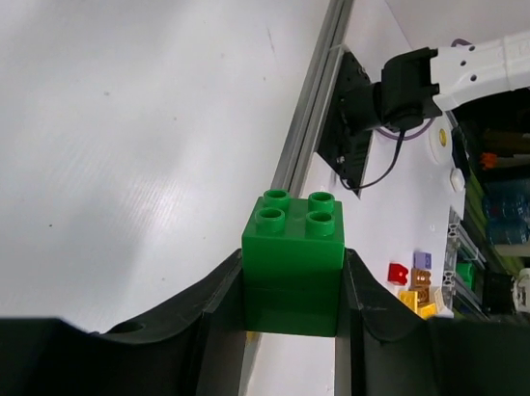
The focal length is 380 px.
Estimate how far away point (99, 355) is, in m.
0.046
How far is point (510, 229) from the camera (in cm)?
404.7
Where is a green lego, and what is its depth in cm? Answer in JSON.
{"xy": [292, 237], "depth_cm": 11.5}
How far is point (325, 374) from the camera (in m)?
0.496
